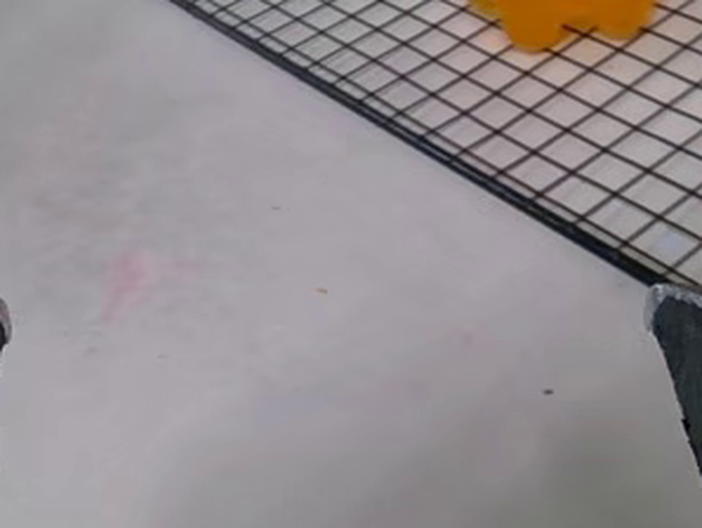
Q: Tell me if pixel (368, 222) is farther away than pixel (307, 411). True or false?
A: True.
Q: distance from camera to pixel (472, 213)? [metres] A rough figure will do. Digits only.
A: 0.25
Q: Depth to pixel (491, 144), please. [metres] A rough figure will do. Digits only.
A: 0.27
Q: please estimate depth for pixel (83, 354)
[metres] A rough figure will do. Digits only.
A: 0.24
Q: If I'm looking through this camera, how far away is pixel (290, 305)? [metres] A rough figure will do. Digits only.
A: 0.24
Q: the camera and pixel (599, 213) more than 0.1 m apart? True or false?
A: True.
